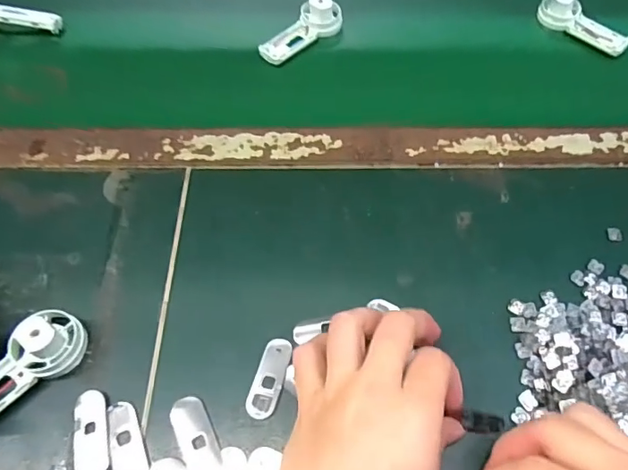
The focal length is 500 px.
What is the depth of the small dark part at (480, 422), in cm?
31.0
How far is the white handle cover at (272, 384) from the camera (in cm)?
32.0
